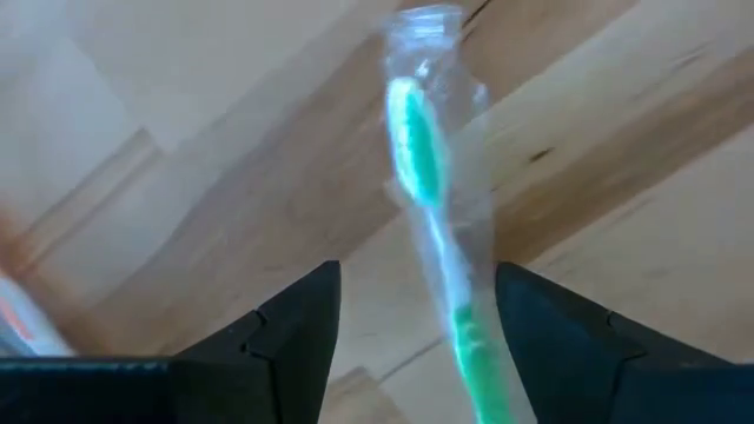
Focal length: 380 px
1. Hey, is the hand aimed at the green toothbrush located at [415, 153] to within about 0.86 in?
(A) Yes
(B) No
(B) No
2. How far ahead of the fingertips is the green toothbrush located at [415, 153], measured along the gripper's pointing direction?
0.6 cm
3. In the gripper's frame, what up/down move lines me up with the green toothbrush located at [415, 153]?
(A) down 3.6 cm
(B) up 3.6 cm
(B) up 3.6 cm
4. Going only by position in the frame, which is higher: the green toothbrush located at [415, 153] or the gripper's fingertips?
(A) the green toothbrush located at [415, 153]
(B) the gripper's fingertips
(A) the green toothbrush located at [415, 153]
